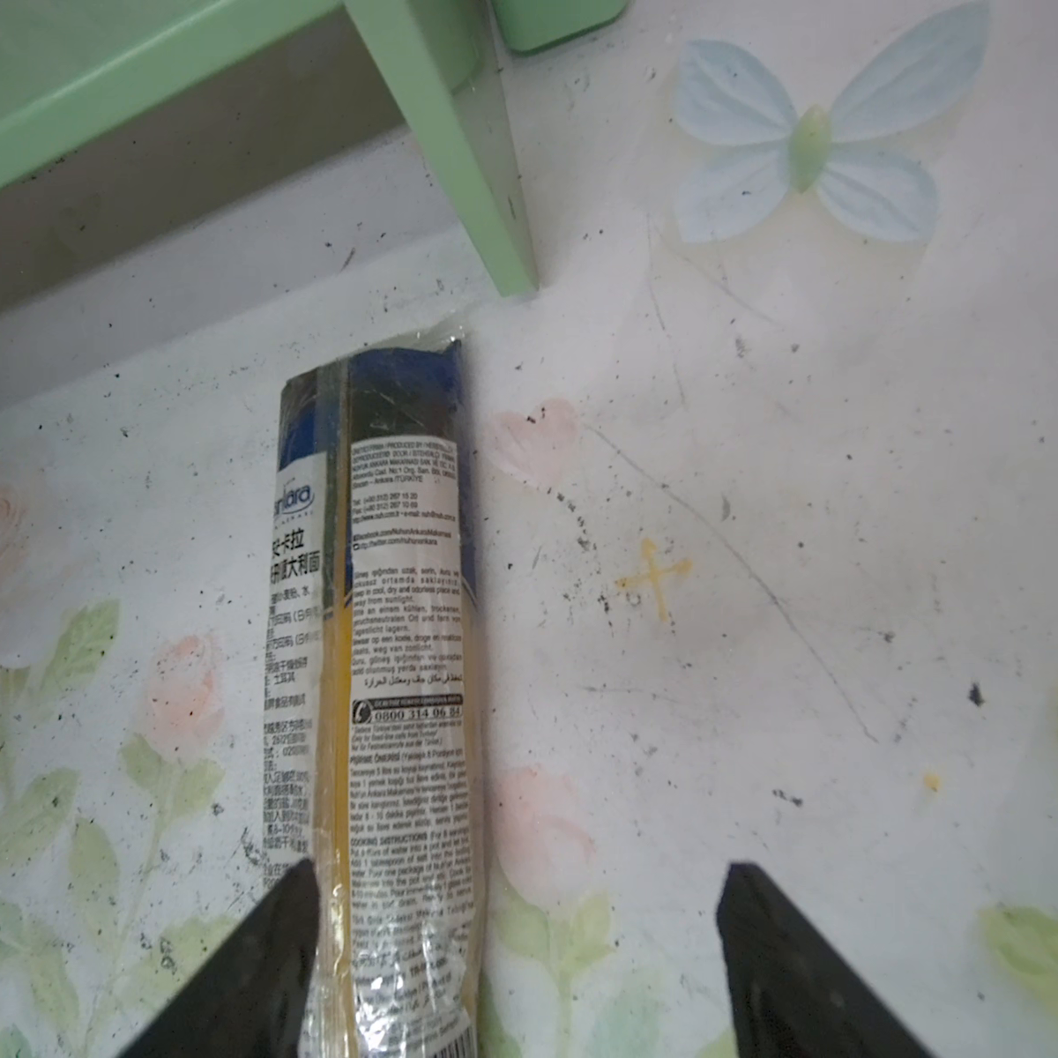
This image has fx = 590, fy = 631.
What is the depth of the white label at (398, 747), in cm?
17.6
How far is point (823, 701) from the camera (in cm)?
17.8
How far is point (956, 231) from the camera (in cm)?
19.0
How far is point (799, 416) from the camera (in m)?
0.19
